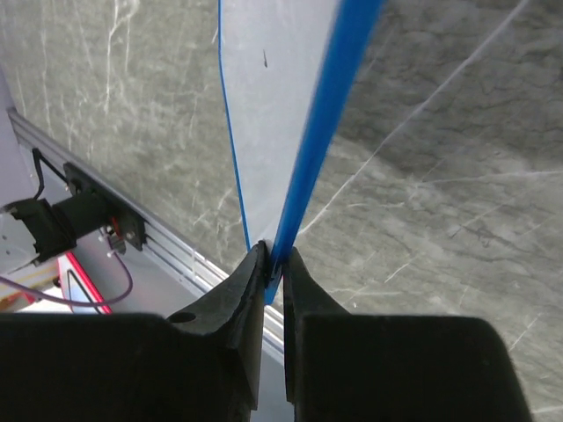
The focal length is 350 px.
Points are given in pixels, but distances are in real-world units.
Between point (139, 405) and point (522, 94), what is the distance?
210 millimetres

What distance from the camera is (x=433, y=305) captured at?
26.5 centimetres

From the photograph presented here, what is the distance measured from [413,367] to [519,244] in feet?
0.723

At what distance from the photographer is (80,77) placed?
1.412 ft

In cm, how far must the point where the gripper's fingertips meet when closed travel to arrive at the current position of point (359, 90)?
13.2

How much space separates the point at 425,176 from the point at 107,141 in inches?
16.32

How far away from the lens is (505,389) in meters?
0.030

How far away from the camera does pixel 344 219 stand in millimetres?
280

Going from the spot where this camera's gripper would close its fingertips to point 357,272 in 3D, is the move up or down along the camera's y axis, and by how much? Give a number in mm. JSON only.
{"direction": "down", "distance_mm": 35}

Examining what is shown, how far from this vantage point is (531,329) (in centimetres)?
22.7

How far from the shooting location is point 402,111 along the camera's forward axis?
21.4 cm

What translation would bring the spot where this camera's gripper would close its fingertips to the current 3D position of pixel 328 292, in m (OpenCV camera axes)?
(0.044, 0.061, 0.181)

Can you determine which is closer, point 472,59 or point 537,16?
point 537,16

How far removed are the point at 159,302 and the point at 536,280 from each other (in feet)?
1.863

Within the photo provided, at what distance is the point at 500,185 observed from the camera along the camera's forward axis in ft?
0.654

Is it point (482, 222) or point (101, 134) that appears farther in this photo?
point (101, 134)

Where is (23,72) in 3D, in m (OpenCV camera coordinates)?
(-0.409, -0.211, 0.528)

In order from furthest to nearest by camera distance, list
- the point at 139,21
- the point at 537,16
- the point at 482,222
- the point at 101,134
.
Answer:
1. the point at 101,134
2. the point at 139,21
3. the point at 482,222
4. the point at 537,16

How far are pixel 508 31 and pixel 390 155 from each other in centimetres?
9.1

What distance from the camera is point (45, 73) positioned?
0.484 m

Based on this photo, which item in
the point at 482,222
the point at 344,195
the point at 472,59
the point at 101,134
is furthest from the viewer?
the point at 101,134

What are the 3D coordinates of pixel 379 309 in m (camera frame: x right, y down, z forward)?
(0.080, 0.087, 0.301)

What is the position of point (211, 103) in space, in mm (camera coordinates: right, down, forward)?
(-69, -96, 311)

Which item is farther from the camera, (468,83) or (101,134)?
(101,134)

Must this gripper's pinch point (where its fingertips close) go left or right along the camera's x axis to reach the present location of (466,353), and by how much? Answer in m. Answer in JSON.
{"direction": "right", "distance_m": 0.021}

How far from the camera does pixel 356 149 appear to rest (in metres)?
0.245

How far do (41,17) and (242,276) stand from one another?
0.501 meters
